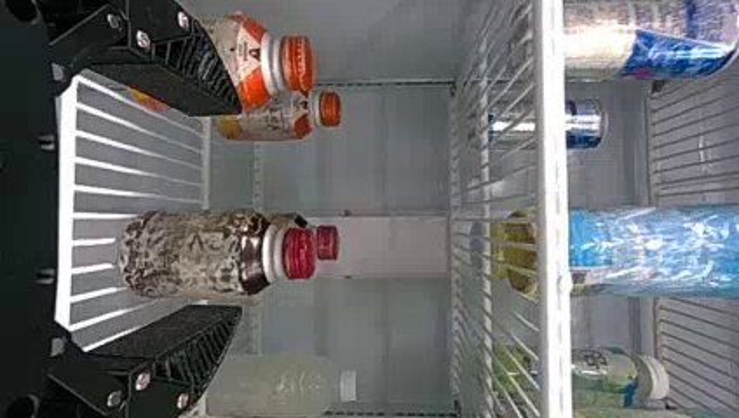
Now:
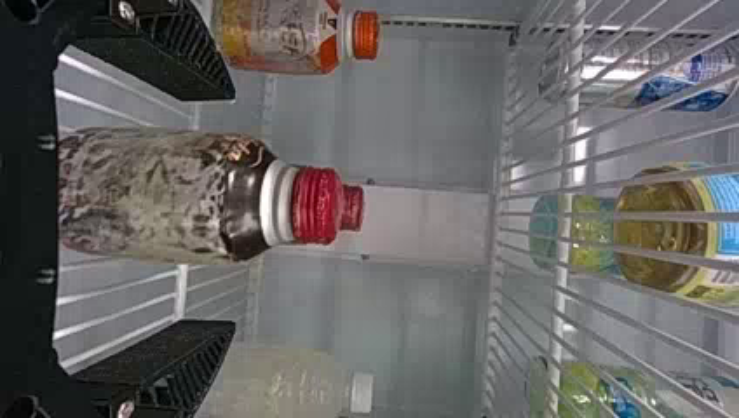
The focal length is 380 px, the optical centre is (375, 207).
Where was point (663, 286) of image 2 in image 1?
[523, 290]
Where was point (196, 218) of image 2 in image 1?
[223, 271]
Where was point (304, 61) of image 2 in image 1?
[283, 133]
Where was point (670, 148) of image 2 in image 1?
[589, 167]
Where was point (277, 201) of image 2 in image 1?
[274, 253]
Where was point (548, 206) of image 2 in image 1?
[477, 231]
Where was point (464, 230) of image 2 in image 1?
[427, 248]
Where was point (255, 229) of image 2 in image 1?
[260, 273]
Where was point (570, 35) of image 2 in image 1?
[479, 104]
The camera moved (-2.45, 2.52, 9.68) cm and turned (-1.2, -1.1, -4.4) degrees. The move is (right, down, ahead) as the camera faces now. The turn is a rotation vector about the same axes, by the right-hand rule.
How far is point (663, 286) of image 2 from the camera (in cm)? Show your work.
Match in image 1: (523, 290)
Lens distortion: small
Corrected for the turn = (523, 290) rotated by (1.2, 1.1, 4.4) degrees = (524, 294)
Parallax in x = 524 − 663 = -139 px
Pixels from centre = 524 − 375 = 149 px
Depth = (focal length × move right − pixels from centre × move ahead) / parallax = (380 × (-2.45) − 149 × 9.68) / (-139) = (-931 − 1442.32) / (-139) = -2373.32 / (-139) = 17.1 cm
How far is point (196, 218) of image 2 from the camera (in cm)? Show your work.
Match in image 1: (223, 271)
Lens distortion: small
Corrected for the turn = (223, 271) rotated by (1.2, 1.1, 4.4) degrees = (228, 251)
Parallax in y = 251 − 218 = 33 px
Pixels from centre = 251 − 207 = 44 px
Depth = (focal length × move down − pixels from centre × move ahead) / parallax = (380 × 2.52 − 44 × 9.68) / 33 = (957.6 − 425.92) / 33 = 531.68 / 33 = 16.1 cm
